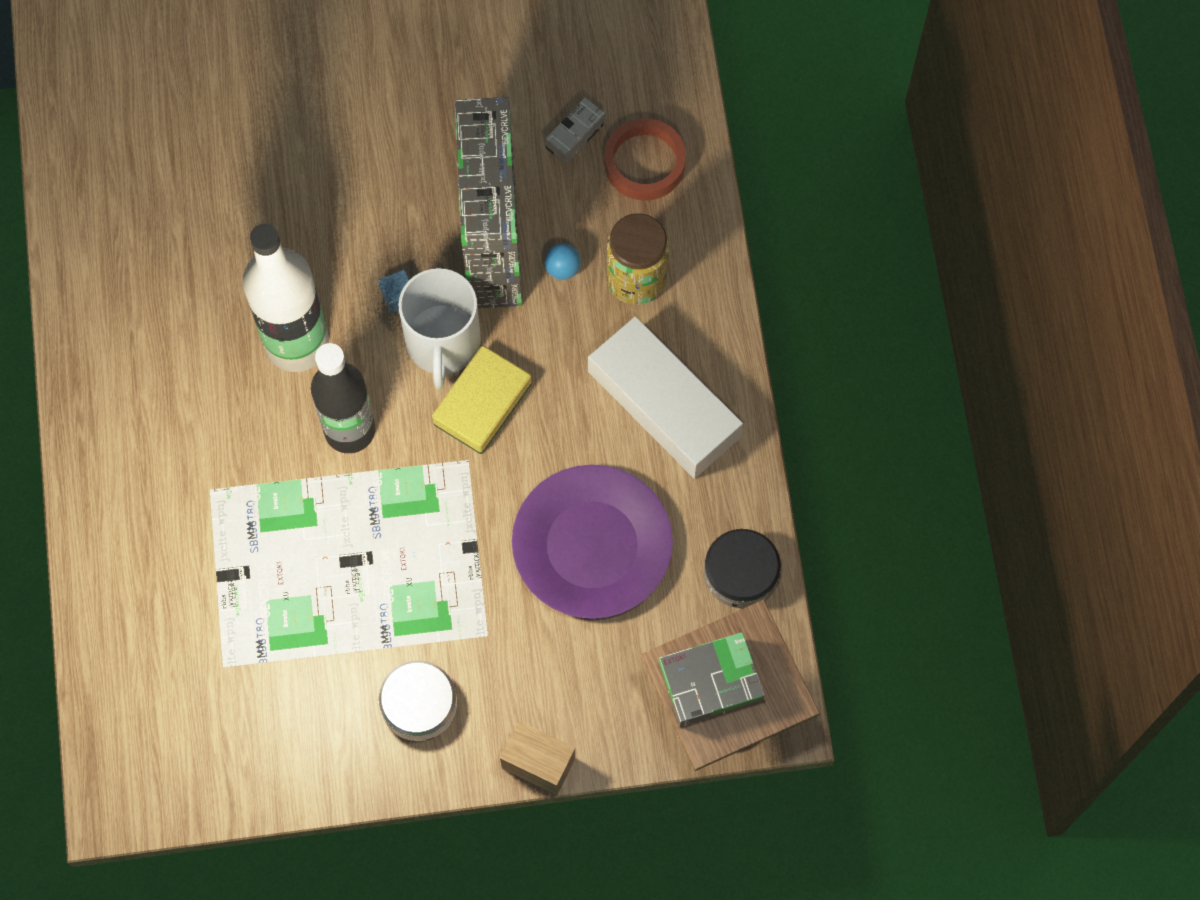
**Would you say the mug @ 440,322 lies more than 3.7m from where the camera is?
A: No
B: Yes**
A: No

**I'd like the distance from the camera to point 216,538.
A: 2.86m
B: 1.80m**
A: 2.86m

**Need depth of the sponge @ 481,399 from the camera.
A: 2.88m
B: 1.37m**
A: 2.88m

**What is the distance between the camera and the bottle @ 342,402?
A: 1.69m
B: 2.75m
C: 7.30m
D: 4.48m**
B: 2.75m

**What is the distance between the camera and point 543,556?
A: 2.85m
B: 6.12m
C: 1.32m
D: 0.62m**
A: 2.85m

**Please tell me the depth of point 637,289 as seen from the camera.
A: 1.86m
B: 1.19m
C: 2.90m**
C: 2.90m

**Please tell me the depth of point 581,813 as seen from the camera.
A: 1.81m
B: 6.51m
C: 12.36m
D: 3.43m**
D: 3.43m

